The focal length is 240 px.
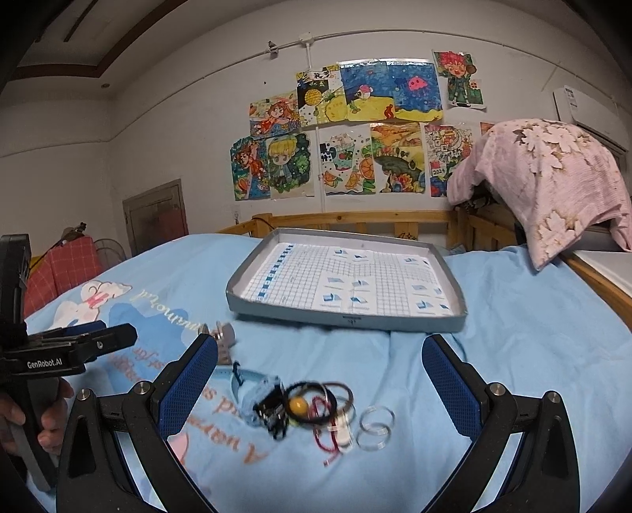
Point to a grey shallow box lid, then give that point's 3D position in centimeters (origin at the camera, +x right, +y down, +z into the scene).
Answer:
[348, 316], at (3.8, 6.4, 30.6)

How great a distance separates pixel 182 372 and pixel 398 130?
125.6 cm

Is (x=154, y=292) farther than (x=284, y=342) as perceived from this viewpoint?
Yes

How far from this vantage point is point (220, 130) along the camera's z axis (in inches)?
48.95

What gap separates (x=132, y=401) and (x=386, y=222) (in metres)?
1.179

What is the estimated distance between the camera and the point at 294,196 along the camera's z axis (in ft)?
4.175

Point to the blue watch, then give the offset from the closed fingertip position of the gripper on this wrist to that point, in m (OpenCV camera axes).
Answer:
(257,395), offset (-0.057, 0.082, 0.067)

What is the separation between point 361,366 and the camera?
262 mm

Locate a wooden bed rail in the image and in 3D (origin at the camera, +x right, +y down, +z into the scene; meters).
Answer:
(356, 219), at (0.185, -0.231, 1.173)

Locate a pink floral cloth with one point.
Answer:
(553, 178)

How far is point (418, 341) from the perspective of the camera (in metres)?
0.287

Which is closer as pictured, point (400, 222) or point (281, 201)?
point (400, 222)

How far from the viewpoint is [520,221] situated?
15.60 inches

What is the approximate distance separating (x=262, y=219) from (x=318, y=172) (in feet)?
1.279

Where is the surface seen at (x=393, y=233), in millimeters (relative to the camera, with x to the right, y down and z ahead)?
(368, -161, 1153)

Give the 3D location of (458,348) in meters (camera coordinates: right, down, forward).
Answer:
(0.176, 0.103, 0.256)

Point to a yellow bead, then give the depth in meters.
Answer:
(298, 405), 0.197 meters

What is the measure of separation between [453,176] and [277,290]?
94.4 centimetres

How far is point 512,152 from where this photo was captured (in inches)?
15.97

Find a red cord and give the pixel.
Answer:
[324, 438]

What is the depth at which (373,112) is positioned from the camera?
3.308 ft

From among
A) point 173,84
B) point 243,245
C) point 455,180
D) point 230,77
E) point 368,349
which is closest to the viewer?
point 368,349

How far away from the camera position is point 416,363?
0.806 feet
